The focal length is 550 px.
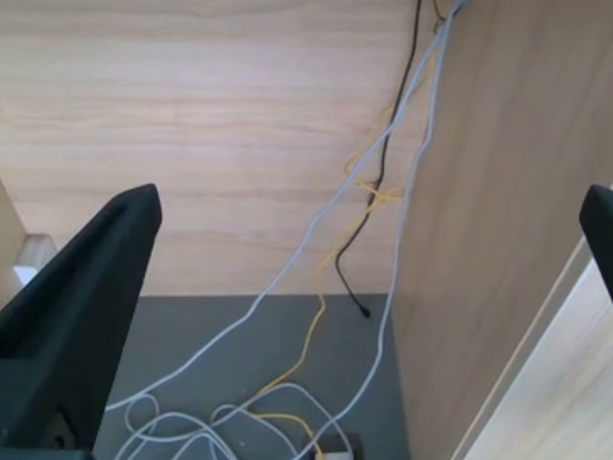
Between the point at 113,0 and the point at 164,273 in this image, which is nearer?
the point at 113,0

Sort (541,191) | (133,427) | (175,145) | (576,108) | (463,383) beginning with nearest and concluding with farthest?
(576,108)
(541,191)
(463,383)
(175,145)
(133,427)

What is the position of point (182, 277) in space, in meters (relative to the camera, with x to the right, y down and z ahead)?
(-0.264, 0.103, 1.240)

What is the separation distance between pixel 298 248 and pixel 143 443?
47.3 centimetres

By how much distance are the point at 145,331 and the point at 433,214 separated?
0.678m

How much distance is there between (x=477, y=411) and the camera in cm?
70.3

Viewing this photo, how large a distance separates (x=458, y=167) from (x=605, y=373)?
32.9cm

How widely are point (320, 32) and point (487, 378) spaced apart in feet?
1.758

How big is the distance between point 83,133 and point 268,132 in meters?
0.310

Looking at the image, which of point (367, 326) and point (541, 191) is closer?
point (541, 191)

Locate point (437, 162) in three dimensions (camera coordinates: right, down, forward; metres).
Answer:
(0.208, -0.105, 0.884)

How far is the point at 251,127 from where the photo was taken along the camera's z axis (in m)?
0.959

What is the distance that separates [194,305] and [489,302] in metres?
0.757

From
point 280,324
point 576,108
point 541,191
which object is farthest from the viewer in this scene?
point 280,324

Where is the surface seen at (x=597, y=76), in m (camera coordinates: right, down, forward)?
(0.232, -0.122, 0.438)

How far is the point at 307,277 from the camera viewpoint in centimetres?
124.1

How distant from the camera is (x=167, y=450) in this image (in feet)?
3.530

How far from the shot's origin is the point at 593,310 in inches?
19.08

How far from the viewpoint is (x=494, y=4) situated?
0.654 meters

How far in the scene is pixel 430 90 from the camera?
2.919 ft

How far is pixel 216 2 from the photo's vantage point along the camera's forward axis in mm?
809

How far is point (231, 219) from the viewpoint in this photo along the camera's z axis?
1118mm

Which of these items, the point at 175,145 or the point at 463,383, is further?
the point at 175,145
